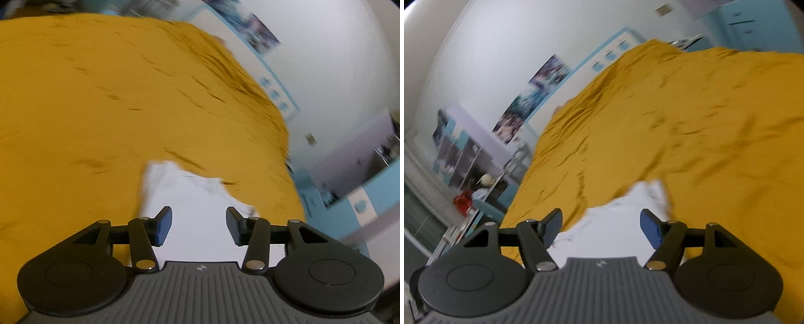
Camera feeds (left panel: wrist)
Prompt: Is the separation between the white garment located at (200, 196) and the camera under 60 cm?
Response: Yep

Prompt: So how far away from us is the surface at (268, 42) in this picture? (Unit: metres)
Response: 1.543 m

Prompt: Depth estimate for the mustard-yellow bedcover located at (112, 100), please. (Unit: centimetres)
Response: 35.4 cm

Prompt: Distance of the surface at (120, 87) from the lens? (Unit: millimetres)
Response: 400 mm

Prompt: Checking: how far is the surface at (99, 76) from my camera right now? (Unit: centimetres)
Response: 35.7 cm

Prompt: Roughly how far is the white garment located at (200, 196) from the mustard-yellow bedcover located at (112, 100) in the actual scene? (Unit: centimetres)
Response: 28.3 cm

